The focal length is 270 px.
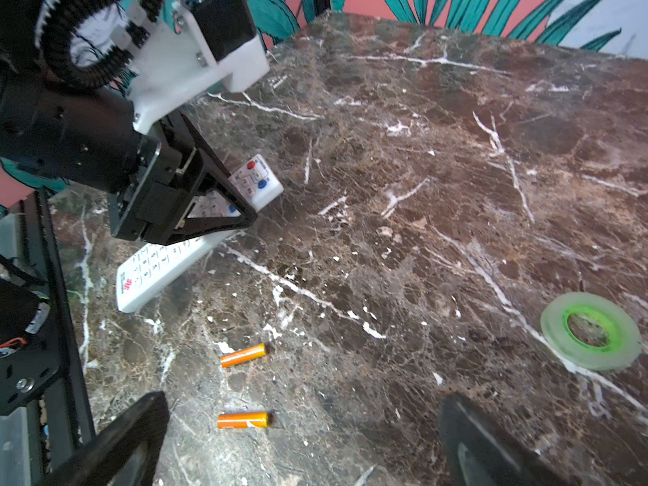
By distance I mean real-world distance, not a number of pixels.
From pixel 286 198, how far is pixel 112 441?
0.997ft

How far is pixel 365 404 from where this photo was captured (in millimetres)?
214

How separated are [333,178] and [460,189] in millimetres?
145

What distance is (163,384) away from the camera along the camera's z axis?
0.245 meters

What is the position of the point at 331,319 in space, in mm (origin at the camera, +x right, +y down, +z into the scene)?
(6, 68, 255)

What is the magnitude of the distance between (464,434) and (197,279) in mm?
296

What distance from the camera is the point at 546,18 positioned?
44.1 cm

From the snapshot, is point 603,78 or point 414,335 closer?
point 414,335

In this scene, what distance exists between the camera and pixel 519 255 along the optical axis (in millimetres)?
261

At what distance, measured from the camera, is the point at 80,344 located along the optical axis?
284 millimetres

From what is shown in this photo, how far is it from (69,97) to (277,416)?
24.0cm

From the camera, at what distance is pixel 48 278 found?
1.119 feet

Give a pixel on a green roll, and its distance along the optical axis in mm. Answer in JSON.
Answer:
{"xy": [591, 332], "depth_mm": 210}

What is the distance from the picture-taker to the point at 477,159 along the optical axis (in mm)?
330

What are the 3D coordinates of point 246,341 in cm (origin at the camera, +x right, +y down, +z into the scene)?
(-7.6, 8.9, 25.6)

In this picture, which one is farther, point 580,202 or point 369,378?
point 580,202

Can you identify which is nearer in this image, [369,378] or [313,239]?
[369,378]

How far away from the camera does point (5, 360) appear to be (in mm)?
278
